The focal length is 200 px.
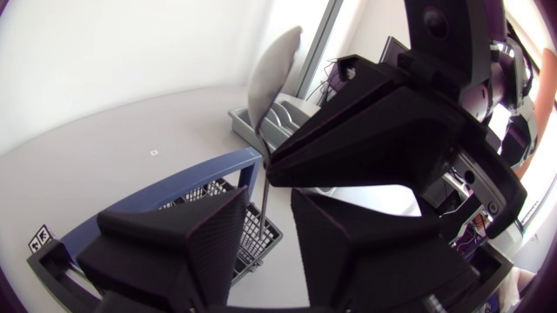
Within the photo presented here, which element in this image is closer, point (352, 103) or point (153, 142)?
point (352, 103)

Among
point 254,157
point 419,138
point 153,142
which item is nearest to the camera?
point 419,138

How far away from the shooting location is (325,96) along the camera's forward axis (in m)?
1.47

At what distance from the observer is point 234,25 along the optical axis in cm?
70.3

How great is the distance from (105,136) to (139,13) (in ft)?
1.20

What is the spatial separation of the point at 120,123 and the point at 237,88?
54.0 cm

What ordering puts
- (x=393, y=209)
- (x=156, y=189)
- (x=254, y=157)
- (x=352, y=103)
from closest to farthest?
1. (x=352, y=103)
2. (x=156, y=189)
3. (x=254, y=157)
4. (x=393, y=209)

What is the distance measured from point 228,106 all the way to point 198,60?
226 mm

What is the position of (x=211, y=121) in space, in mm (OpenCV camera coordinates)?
(-184, -64, 592)

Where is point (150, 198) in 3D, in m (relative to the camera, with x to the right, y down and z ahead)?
(-0.078, 0.037, 0.109)

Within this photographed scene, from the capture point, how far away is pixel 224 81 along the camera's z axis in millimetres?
865

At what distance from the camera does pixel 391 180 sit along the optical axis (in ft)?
0.25

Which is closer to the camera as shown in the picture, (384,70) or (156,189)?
(384,70)

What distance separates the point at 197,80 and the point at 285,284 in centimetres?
75.5

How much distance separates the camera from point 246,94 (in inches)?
33.04

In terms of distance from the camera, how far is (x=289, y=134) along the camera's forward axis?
0.62m

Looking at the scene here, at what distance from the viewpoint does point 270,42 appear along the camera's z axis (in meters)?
0.93

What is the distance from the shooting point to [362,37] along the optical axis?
177.8cm

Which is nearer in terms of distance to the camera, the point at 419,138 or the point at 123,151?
the point at 419,138

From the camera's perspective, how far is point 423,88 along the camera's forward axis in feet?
0.24

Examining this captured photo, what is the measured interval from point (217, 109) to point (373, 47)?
75.38 inches

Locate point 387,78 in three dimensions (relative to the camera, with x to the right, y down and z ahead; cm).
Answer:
(5.7, -3.1, 8.0)

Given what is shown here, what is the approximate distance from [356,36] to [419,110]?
7.500ft
